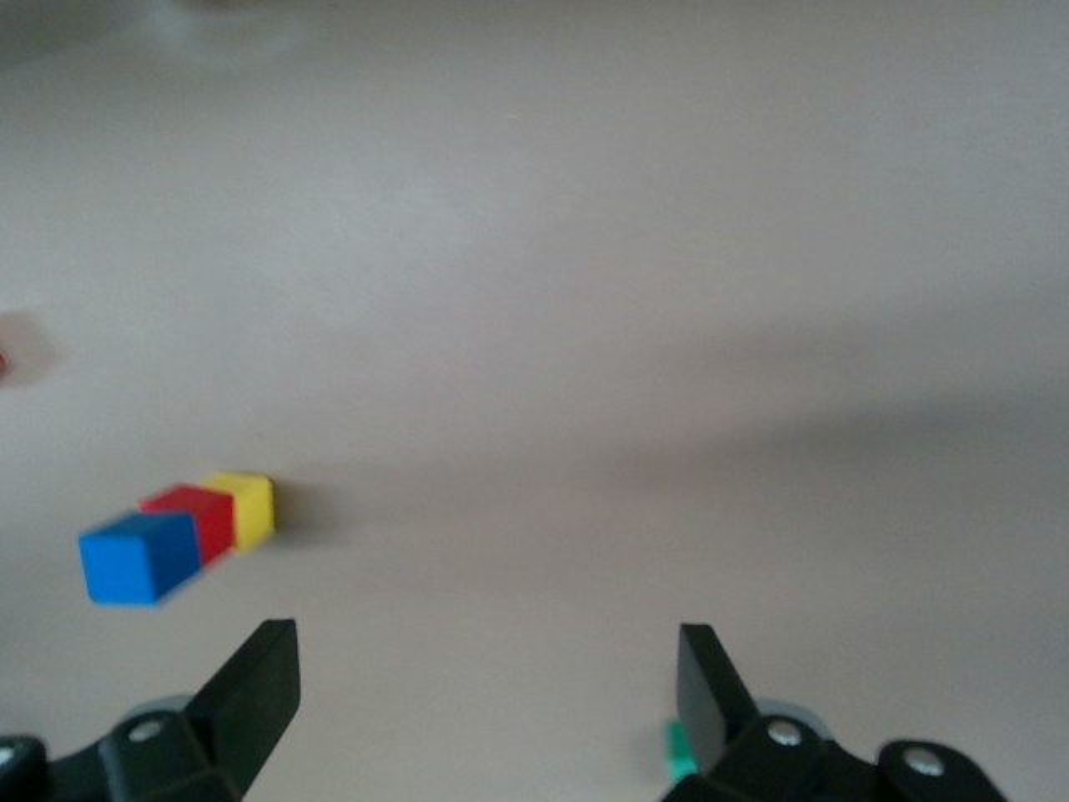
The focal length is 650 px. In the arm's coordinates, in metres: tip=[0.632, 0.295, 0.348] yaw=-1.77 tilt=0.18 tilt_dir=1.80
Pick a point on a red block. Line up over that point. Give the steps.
Red block: pixel (209, 508)
Where the gripper would land: (594, 395)
Error right in the image ≈ -0.282 m
Error up in the image ≈ -0.076 m
Image right, in the arm's axes = (cos(yaw), sin(yaw)) = (cos(-1.77), sin(-1.77)) = (-0.198, -0.980)
Image up, in the arm's axes = (-sin(yaw), cos(yaw)) = (0.980, -0.198)
Move = error right × image right + error up × image up = -0.282 × (-0.198, -0.980) + (-0.076) × (0.980, -0.198) = (-0.019, 0.291) m
Target = tip + move = (0.632, 0.295) + (-0.019, 0.291) = (0.613, 0.586) m
Distance to move = √((-0.019)² + 0.291²) = 0.292 m
Lined up to begin with (within 0.02 m)? 0.292 ≥ 0.02, so no
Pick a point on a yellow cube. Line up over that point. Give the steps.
Yellow cube: pixel (251, 488)
Where the gripper would land: (594, 395)
Error right in the image ≈ -0.280 m
Error up in the image ≈ -0.077 m
Image right, in the arm's axes = (cos(yaw), sin(yaw)) = (cos(-1.77), sin(-1.77)) = (-0.198, -0.980)
Image up, in the arm's axes = (-sin(yaw), cos(yaw)) = (0.980, -0.198)
Move = error right × image right + error up × image up = -0.280 × (-0.198, -0.980) + (-0.077) × (0.980, -0.198) = (-0.020, 0.290) m
Target = tip + move = (0.632, 0.295) + (-0.020, 0.290) = (0.612, 0.585) m
Distance to move = √((-0.020)² + 0.290²) = 0.291 m
Lined up to begin with (within 0.02 m)? 0.291 ≥ 0.02, so no
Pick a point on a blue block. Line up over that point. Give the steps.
Blue block: pixel (139, 555)
Where the gripper would land: (594, 395)
Error right in the image ≈ -0.286 m
Error up in the image ≈ -0.084 m
Image right, in the arm's axes = (cos(yaw), sin(yaw)) = (cos(-1.77), sin(-1.77)) = (-0.198, -0.980)
Image up, in the arm's axes = (-sin(yaw), cos(yaw)) = (0.980, -0.198)
Move = error right × image right + error up × image up = -0.286 × (-0.198, -0.980) + (-0.084) × (0.980, -0.198) = (-0.026, 0.297) m
Target = tip + move = (0.632, 0.295) + (-0.026, 0.297) = (0.606, 0.592) m
Distance to move = √((-0.026)² + 0.297²) = 0.298 m
Lined up to begin with (within 0.02 m)? 0.298 ≥ 0.02, so no
